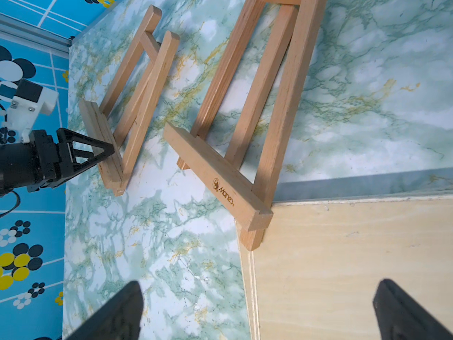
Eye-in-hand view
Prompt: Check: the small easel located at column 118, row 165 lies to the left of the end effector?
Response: yes

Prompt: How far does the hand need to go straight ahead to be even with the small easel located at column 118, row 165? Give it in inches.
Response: 12 in

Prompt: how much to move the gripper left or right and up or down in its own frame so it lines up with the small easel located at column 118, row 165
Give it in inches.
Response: left 9 in / down 5 in

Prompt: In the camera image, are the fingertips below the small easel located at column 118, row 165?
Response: yes

